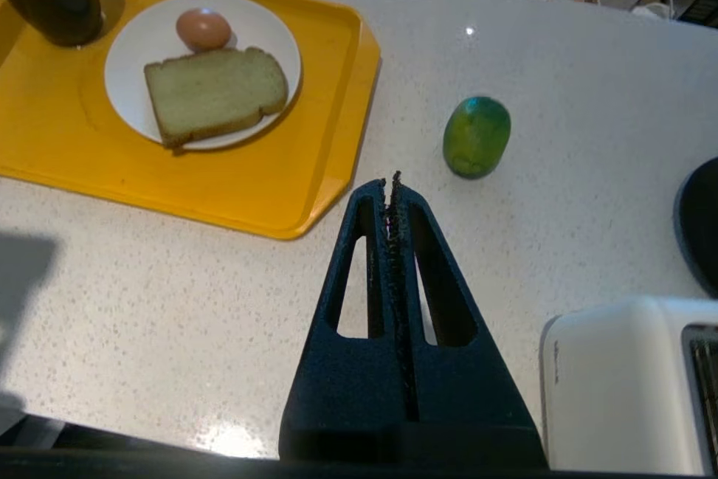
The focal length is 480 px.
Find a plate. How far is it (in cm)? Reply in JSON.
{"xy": [146, 44], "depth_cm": 50.7}
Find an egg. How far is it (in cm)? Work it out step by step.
Position in the image: (205, 33)
Opposite edges: (177, 33), (229, 25)
Apparent size = sqrt((229 - 177)**2 + (33 - 25)**2) = 53 px
True size ~ 5.4 cm
Depth = focal length * true size / apparent size = 480 * 5.4 / 53 = 48.9 cm
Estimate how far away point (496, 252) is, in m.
0.465
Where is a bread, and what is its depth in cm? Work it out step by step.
Position in the image: (218, 88)
Opposite edges: (153, 107), (283, 73)
Apparent size = sqrt((283 - 153)**2 + (107 - 73)**2) = 134 px
True size ~ 13.4 cm
Depth = focal length * true size / apparent size = 480 * 13.4 / 134 = 48.0 cm
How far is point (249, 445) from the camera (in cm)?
39.6
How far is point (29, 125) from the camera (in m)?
0.482
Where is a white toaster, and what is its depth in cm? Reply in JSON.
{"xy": [677, 378], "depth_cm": 28.2}
